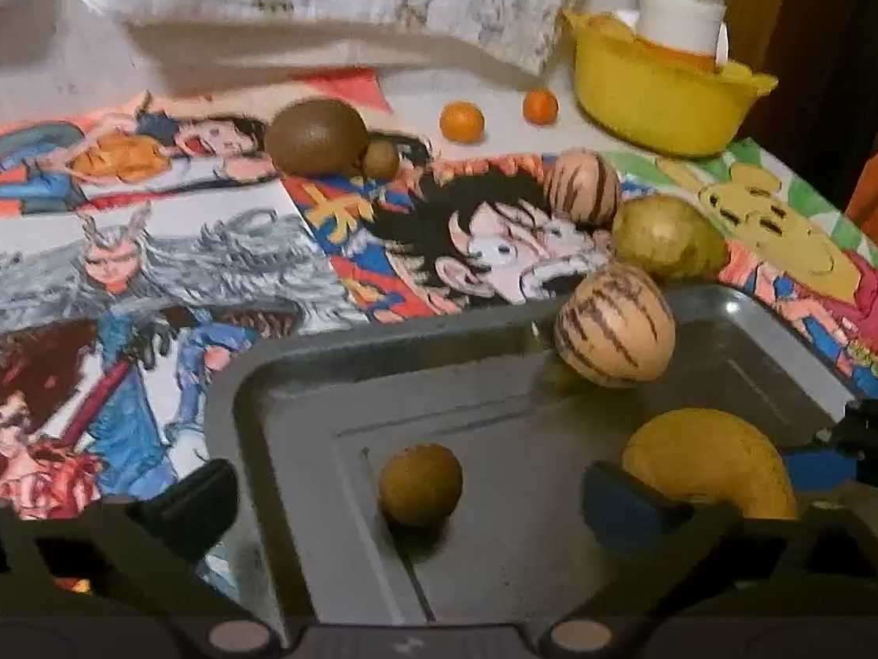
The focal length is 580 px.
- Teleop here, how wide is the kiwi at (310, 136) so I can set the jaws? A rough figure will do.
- Approximately 0.07 m.
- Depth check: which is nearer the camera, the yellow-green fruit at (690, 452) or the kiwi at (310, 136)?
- The yellow-green fruit.
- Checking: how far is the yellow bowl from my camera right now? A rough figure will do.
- Approximately 0.46 m.
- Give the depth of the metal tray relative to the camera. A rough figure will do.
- Approximately 0.22 m.
